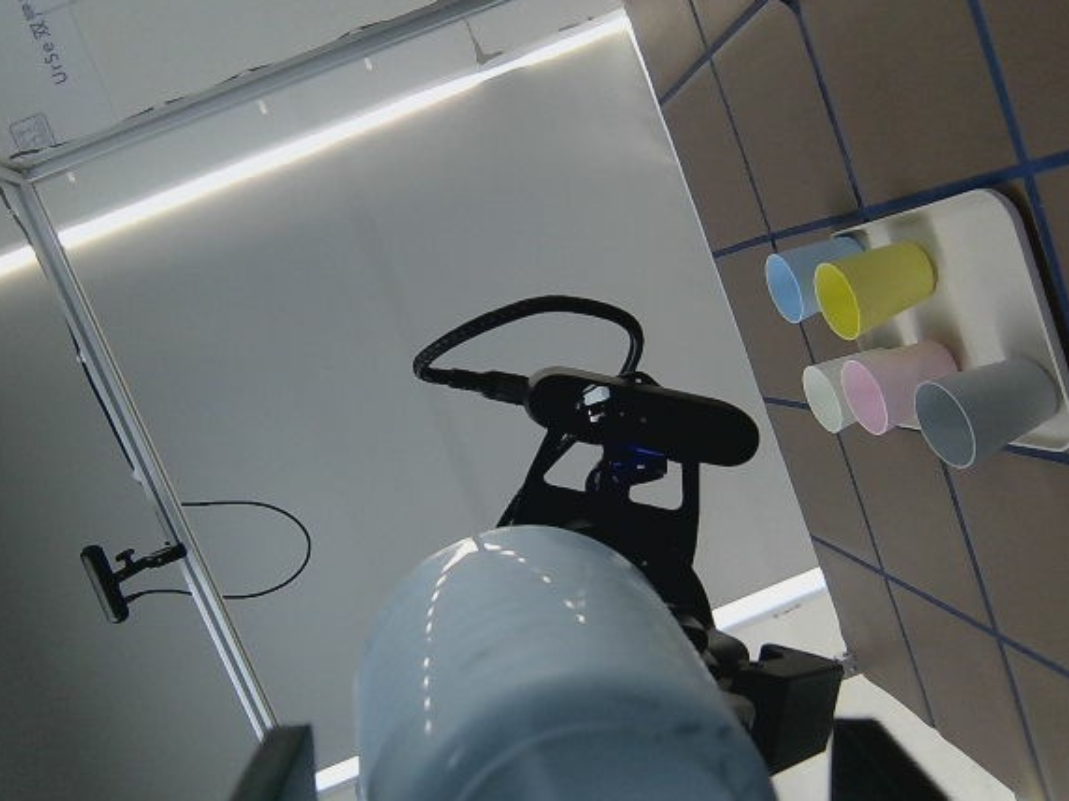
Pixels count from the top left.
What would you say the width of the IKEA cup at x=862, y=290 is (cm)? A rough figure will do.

roughly 7 centimetres

